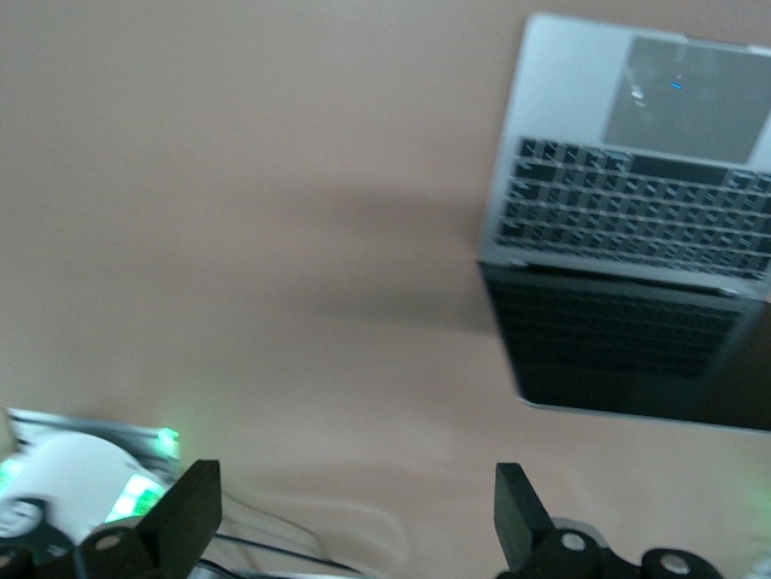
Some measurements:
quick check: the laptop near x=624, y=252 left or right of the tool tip right
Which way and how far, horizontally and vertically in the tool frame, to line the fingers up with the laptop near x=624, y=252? right by 23.7 cm and up by 7.8 cm
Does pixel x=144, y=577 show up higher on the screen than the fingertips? no
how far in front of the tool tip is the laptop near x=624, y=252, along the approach 29.2 cm
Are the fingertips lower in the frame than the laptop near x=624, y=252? yes
